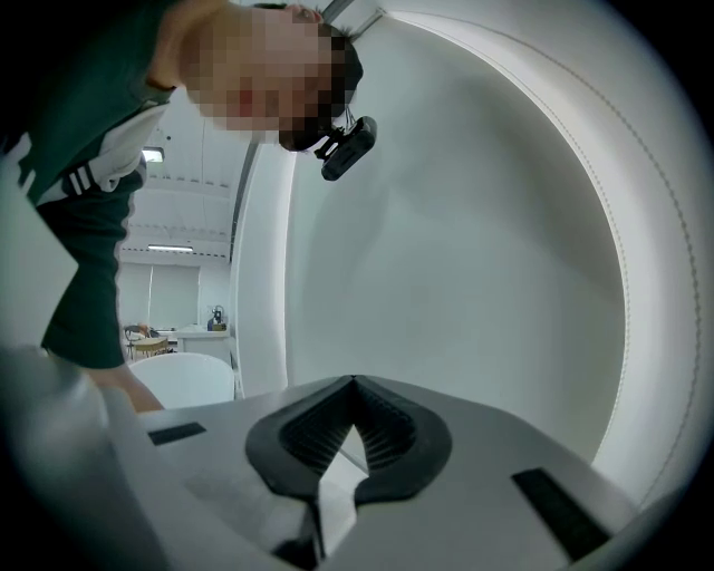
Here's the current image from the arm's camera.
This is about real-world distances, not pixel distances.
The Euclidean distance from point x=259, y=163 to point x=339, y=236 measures 578 millimeters.
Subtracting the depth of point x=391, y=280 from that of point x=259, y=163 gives 295 millimeters.
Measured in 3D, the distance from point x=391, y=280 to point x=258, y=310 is 491 millimeters.
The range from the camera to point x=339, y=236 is 342 millimeters.
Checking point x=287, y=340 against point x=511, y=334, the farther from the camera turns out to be point x=287, y=340.
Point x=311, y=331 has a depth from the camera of 419 millimeters.
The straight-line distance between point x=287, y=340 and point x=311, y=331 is 201 millimeters.
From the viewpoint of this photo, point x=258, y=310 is 526 millimeters away.
